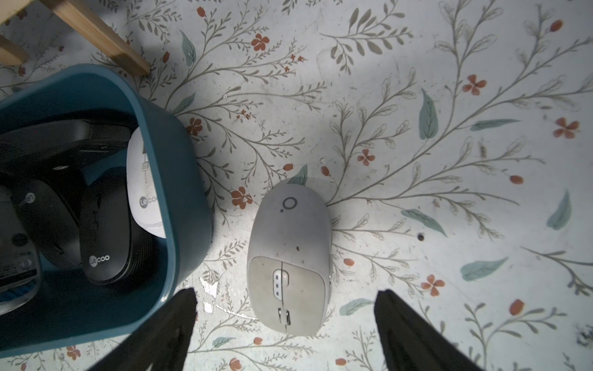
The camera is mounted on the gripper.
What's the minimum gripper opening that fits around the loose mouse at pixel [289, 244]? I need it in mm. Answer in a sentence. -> The physical width of the loose mouse at pixel [289, 244] comes out to 60 mm.
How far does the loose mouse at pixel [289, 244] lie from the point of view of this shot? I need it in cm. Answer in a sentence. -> Seen from the camera, the loose mouse at pixel [289, 244] lies at a depth of 14.1 cm.
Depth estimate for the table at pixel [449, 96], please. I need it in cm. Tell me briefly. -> The table at pixel [449, 96] sits 15.4 cm from the camera.
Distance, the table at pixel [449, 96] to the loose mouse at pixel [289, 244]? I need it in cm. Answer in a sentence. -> Between the table at pixel [449, 96] and the loose mouse at pixel [289, 244], the distance is 15.5 cm.
